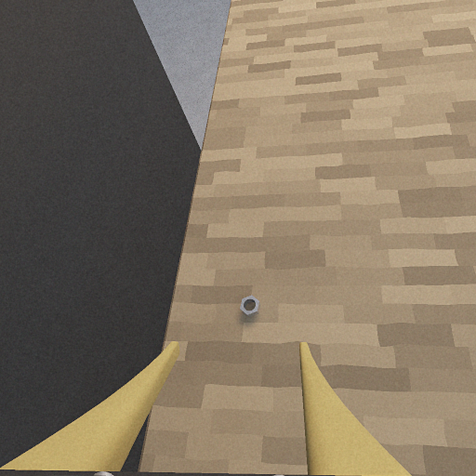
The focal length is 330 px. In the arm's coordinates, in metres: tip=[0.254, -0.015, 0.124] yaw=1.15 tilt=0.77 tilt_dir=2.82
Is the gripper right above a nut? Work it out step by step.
Nut: at (244, 304)
Going straight down, the gripper lands at: (258, 364)
Offset right in the image ≈ -0.009 m
Offset up in the image ≈ 0.031 m
Image right, in the arm's axes = (cos(yaw), sin(yaw)) = (cos(1.15), sin(1.15)) = (0.408, 0.913)
Image up, in the arm's axes = (-sin(yaw), cos(yaw)) = (-0.913, 0.408)
Move = offset right × image right + offset up × image up = -0.009 × (0.408, 0.913) + 0.031 × (-0.913, 0.408) = (-0.032, 0.004) m
Target = tip + move = (0.254, -0.015) + (-0.032, 0.004) = (0.222, -0.011) m
Distance to move = √((-0.032)² + 0.004²) = 0.032 m
Lined up (within 0.02 m)? 0.032 ≥ 0.02, so no
